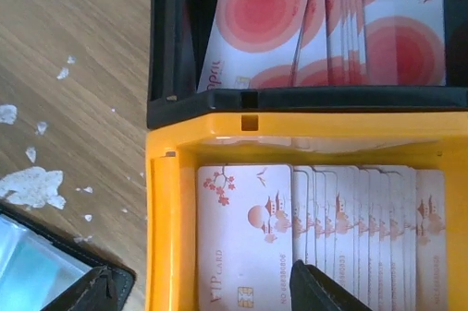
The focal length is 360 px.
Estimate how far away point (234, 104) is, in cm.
14.9
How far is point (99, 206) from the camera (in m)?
0.233
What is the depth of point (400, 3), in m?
0.209
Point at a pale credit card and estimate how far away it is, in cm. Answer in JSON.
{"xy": [244, 243], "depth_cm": 20.4}
